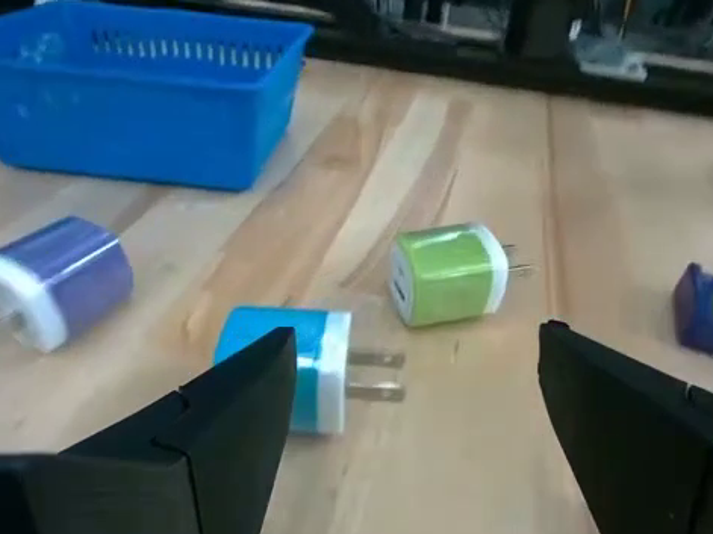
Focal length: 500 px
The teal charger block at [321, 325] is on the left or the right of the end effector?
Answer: Left
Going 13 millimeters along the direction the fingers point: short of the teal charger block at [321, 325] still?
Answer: Yes
